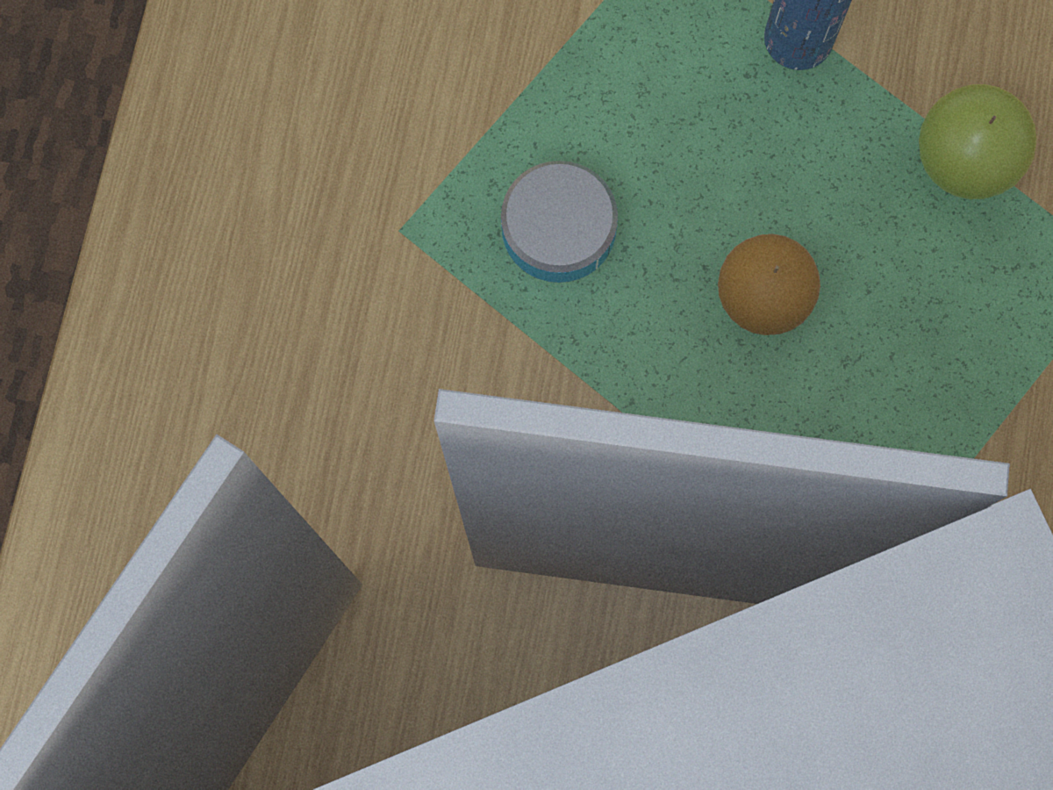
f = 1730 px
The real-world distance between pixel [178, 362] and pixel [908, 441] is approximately two feet.
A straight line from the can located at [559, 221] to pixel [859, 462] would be two feet long.
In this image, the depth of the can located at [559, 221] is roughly four feet.
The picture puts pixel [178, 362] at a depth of four feet.
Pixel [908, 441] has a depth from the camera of four feet.
